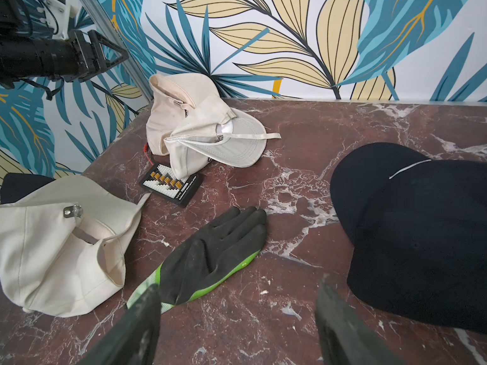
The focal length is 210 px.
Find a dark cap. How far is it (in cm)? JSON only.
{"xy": [444, 242], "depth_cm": 17.6}
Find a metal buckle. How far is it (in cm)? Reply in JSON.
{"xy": [72, 211], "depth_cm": 35.2}
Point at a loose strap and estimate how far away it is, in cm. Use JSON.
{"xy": [250, 136], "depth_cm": 46.2}
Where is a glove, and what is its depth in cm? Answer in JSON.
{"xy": [211, 251], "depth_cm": 33.6}
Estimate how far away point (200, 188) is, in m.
0.443
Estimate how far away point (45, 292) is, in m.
0.337
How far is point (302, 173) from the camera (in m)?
0.387
